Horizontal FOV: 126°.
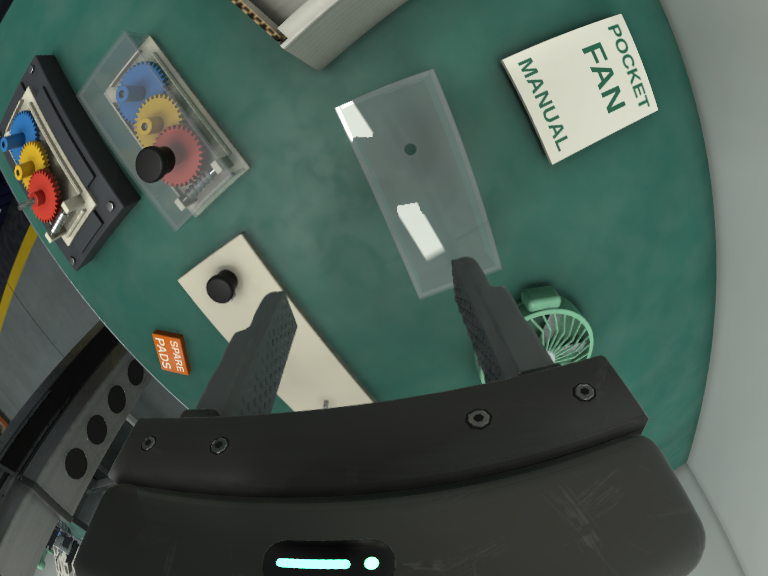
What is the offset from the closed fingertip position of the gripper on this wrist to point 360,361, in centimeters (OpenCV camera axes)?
(-1.4, 6.0, 14.3)

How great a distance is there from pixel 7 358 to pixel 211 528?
9.663 feet

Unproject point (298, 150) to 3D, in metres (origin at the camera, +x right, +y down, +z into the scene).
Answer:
(-0.056, -0.090, 0.212)

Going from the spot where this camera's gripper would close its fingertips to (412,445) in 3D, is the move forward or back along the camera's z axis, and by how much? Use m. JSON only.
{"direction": "back", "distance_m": 0.098}

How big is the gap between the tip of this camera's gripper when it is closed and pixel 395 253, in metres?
0.101

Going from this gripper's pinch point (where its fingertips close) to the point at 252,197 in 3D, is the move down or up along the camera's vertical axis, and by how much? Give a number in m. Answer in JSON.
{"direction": "up", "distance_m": 0.066}

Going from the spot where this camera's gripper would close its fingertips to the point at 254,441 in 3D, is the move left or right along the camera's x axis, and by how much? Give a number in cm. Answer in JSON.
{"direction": "left", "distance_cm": 1.9}

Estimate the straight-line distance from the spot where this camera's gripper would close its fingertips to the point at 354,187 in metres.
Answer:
0.101

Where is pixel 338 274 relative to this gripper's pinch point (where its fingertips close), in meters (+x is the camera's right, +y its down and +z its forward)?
(-0.027, -0.013, 0.103)

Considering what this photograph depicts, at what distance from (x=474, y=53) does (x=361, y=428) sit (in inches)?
8.70

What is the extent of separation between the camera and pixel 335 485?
0.050 m

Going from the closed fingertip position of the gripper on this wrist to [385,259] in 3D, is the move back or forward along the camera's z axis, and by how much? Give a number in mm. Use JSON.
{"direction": "forward", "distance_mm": 98}

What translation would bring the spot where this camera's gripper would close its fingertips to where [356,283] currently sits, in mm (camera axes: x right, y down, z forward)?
(-14, -6, 107)

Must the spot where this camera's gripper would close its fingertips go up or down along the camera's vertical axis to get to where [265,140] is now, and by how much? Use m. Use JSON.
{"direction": "up", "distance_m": 0.100}

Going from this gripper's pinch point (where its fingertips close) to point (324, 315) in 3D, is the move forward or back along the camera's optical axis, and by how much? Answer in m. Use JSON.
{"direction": "forward", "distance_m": 0.120}

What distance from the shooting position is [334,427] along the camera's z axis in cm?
6.1

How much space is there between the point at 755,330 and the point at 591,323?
0.205 m

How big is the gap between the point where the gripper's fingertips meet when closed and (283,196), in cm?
11.7

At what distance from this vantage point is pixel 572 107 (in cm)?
18.2

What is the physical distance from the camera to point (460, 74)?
0.189m
